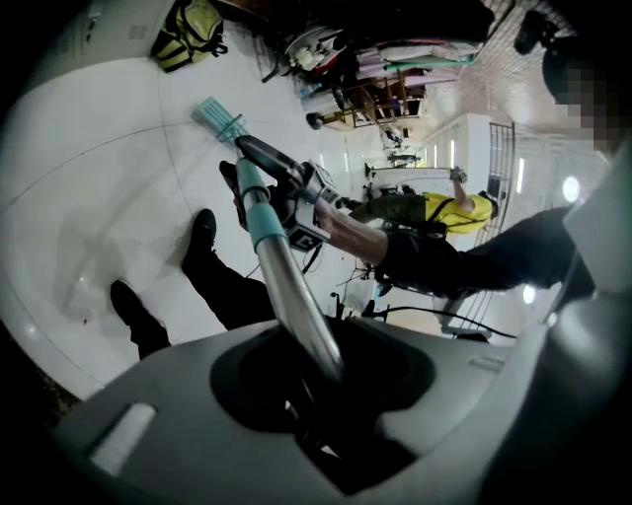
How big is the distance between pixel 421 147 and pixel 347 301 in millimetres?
5946

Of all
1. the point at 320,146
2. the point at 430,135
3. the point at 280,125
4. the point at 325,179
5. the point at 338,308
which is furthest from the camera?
the point at 430,135

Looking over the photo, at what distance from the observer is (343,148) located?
1644 millimetres

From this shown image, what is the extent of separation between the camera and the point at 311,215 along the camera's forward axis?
227mm

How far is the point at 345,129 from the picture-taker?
1401mm

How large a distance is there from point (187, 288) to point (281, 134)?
1018 millimetres

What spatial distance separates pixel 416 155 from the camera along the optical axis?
13.969 ft

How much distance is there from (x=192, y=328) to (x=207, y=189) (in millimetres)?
618

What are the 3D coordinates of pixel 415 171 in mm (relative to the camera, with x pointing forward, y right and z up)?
(2411, 1931, 1587)

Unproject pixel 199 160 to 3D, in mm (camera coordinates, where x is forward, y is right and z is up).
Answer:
(461, -479, 376)

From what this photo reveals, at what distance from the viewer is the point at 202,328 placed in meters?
0.55

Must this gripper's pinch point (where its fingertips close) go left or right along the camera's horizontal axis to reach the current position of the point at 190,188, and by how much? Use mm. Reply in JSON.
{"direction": "left", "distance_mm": 508}

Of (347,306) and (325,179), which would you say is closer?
(325,179)

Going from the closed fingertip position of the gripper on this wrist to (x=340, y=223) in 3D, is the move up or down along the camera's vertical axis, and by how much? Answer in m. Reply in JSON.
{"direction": "up", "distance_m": 0.104}

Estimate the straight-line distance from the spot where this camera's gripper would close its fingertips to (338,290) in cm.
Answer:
187.3

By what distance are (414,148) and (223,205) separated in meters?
6.37

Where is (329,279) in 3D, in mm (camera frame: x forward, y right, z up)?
(1656, 140, -318)

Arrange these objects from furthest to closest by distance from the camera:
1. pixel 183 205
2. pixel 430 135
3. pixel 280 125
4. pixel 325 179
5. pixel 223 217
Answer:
pixel 430 135
pixel 280 125
pixel 223 217
pixel 183 205
pixel 325 179

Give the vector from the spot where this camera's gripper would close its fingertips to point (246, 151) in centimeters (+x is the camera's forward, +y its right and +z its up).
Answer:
(5.8, -10.3, 18.9)

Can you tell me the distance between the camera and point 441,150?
3.56 m

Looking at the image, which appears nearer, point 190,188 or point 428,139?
point 190,188

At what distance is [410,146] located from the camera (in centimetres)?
418.3

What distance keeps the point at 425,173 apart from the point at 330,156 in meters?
2.31

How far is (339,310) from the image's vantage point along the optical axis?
191.2 cm

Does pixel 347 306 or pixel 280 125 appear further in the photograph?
pixel 347 306

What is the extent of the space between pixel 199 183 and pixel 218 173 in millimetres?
101

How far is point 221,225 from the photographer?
603 millimetres
